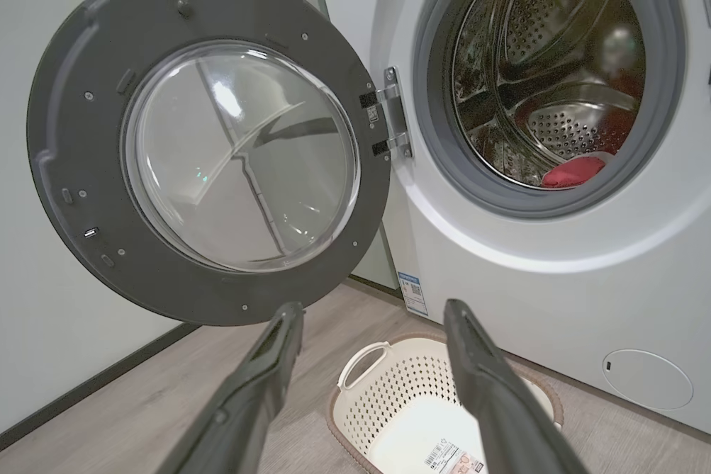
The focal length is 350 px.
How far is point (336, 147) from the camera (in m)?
0.502
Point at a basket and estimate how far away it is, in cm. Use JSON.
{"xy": [413, 419], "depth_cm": 62.8}
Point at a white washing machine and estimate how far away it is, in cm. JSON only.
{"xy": [626, 283], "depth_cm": 44.2}
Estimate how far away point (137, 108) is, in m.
0.372
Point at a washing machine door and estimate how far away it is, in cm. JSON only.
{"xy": [207, 163], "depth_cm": 41.4}
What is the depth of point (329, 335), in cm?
92.9
